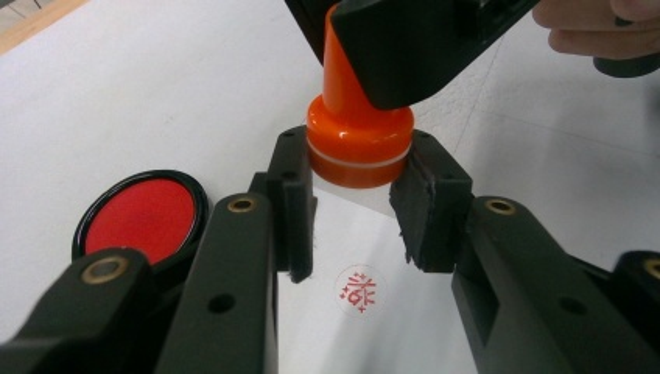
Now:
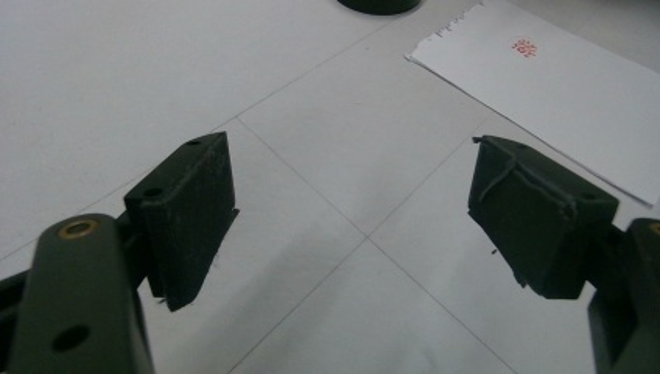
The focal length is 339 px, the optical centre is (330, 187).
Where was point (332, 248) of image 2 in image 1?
out of view
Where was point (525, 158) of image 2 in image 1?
on the gripper
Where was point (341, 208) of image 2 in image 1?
out of view
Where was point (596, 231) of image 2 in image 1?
on the gripper
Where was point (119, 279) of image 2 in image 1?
on the gripper
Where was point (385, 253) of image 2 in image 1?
out of view
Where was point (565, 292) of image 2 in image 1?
on the gripper
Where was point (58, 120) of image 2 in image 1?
out of view
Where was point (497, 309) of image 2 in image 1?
out of view
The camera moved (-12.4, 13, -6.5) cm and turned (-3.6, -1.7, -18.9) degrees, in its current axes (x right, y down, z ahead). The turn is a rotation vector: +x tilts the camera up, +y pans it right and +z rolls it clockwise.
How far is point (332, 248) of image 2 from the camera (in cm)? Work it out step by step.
Match in image 1: out of view, so can't triangulate
Depth by eye ~ 14.1 cm
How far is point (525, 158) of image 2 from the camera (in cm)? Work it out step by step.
Match in image 1: it moves with the camera, so can't triangulate
Depth by eye ~ 8.4 cm
